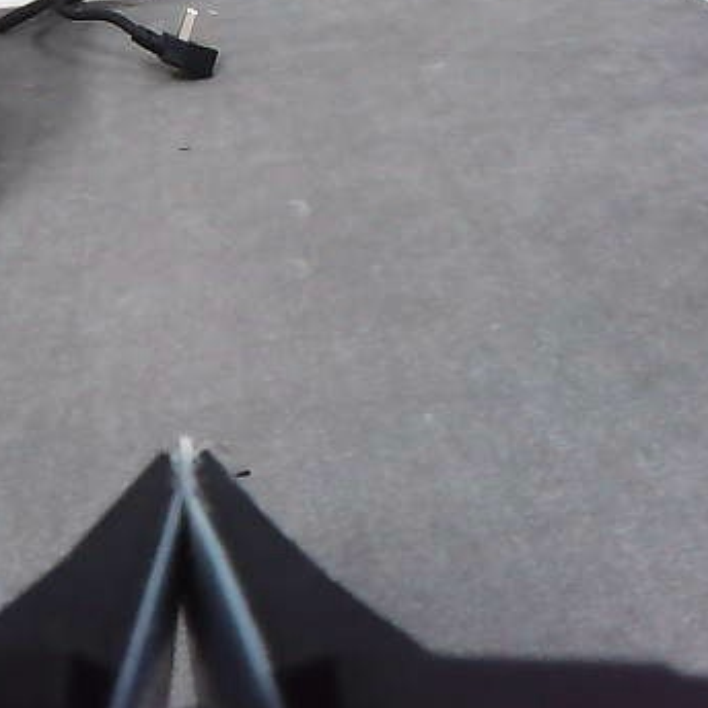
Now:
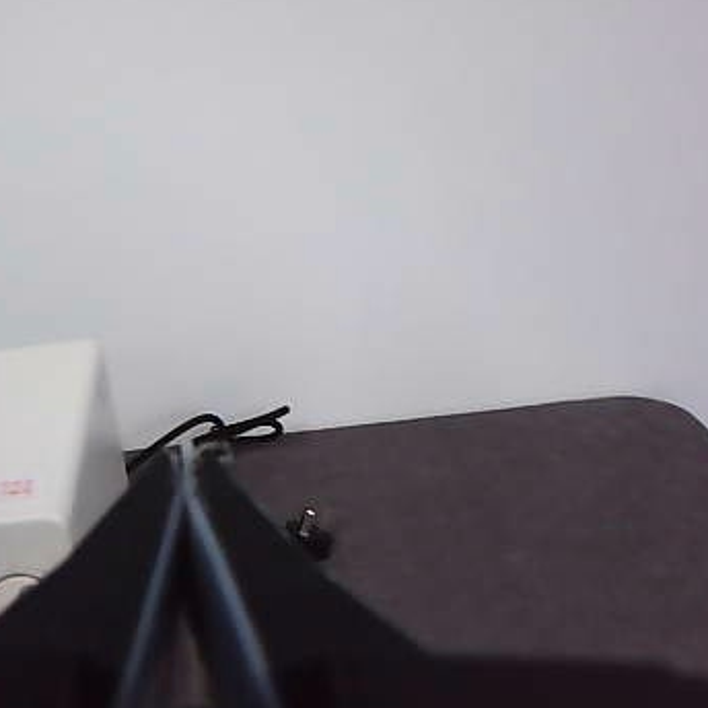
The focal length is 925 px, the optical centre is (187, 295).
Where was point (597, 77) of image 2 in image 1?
out of view
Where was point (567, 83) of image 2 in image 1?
out of view
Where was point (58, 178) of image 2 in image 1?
out of view
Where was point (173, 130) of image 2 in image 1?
out of view
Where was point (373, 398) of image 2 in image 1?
out of view
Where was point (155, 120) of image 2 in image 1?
out of view
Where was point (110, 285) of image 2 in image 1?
out of view
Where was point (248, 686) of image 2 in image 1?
on the gripper
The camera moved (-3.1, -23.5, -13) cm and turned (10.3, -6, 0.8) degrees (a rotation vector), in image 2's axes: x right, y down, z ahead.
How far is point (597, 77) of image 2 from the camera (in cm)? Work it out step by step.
Match in image 1: out of view, so can't triangulate
Estimated depth ≈ 77.3 cm
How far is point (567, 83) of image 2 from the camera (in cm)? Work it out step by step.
Match in image 1: out of view, so can't triangulate
Estimated depth ≈ 77.5 cm
